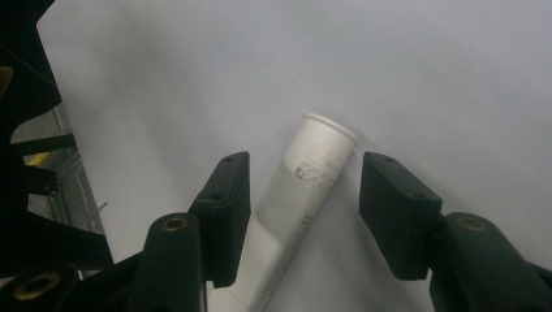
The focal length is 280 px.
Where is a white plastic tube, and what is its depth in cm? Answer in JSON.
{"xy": [323, 144], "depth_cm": 10.8}
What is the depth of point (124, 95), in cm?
18.5
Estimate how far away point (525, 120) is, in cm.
10.8
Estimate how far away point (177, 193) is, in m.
0.15
